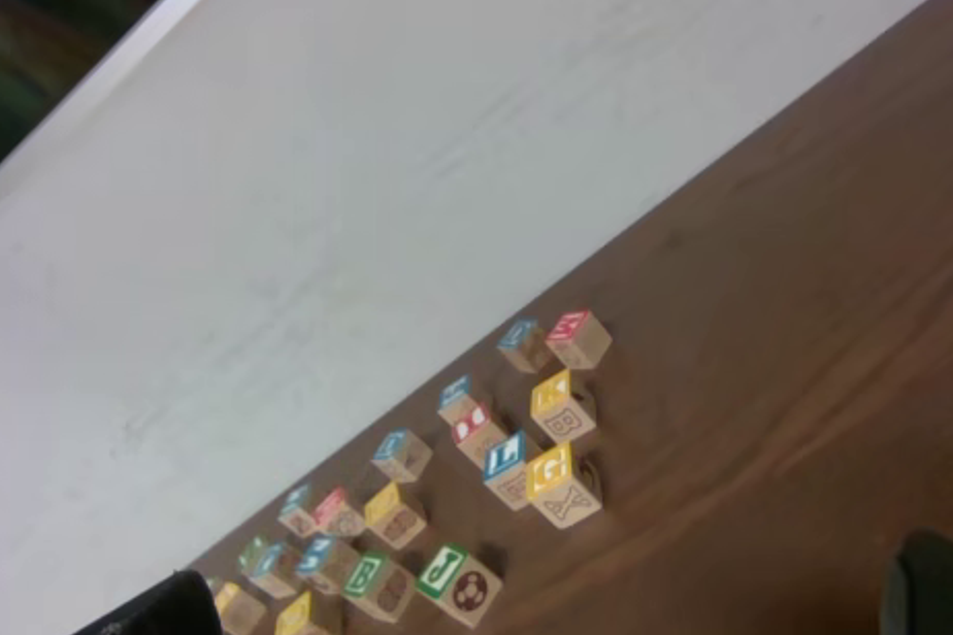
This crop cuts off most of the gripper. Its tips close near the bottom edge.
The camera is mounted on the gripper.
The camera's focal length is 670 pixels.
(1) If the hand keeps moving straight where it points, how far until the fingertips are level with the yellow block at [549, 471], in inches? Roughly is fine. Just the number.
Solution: 9
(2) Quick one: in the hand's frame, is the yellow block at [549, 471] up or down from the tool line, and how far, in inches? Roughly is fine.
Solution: 5 down
